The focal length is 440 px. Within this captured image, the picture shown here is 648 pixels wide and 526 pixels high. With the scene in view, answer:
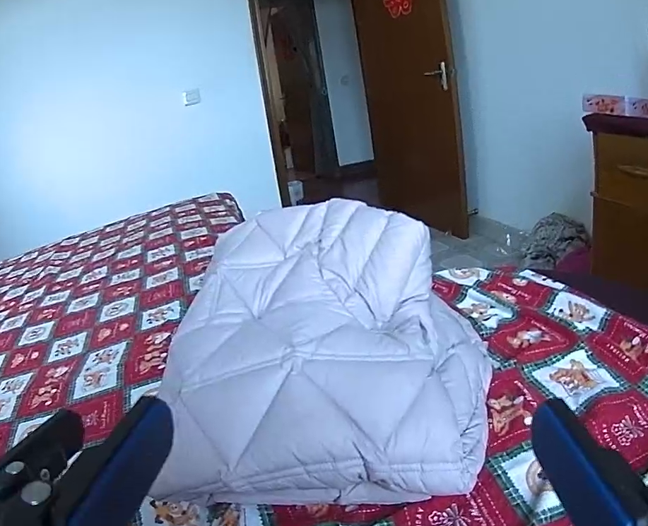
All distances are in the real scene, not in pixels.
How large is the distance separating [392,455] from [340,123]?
13.292 ft

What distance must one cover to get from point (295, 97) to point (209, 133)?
1.757 meters

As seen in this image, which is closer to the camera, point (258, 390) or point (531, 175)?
point (258, 390)

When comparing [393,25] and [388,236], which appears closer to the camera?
[388,236]

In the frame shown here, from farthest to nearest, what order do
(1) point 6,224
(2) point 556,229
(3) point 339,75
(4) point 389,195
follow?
(3) point 339,75 → (4) point 389,195 → (1) point 6,224 → (2) point 556,229

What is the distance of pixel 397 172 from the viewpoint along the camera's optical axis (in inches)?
108.31

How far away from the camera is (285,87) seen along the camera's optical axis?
3770 millimetres

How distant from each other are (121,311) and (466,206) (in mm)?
1859

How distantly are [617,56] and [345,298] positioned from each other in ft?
4.801

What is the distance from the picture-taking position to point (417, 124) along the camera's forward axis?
2.344 metres

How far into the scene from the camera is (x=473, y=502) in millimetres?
272

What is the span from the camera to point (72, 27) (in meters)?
1.819

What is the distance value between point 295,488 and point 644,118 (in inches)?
42.55

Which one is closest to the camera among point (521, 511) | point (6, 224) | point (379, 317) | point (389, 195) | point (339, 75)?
point (521, 511)

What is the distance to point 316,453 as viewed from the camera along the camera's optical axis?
10.51 inches

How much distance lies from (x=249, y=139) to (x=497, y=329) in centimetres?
216.1

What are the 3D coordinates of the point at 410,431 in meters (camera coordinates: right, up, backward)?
(0.058, -0.115, -0.276)

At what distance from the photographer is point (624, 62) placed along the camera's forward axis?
112.1 cm

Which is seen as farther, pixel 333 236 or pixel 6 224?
pixel 6 224

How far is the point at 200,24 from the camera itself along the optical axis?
2.087m

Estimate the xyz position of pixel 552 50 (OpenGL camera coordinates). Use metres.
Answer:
(0.898, 0.863, -1.409)

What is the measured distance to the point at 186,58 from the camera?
83.79 inches

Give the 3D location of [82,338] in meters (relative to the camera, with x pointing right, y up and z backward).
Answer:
(-0.426, -0.129, -0.670)
